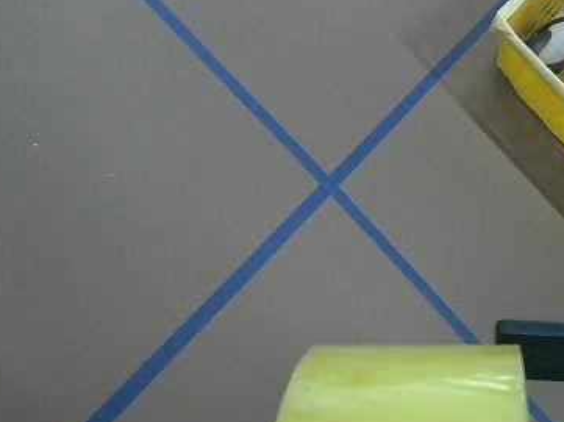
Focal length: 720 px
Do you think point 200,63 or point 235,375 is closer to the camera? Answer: Point 235,375
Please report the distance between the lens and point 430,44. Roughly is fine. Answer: About 59 cm
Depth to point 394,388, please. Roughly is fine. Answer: About 16 cm
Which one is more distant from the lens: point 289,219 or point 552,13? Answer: Point 552,13
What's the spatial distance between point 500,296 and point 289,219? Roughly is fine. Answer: About 18 cm
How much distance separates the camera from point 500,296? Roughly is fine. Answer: About 54 cm
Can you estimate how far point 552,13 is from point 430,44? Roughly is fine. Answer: About 16 cm
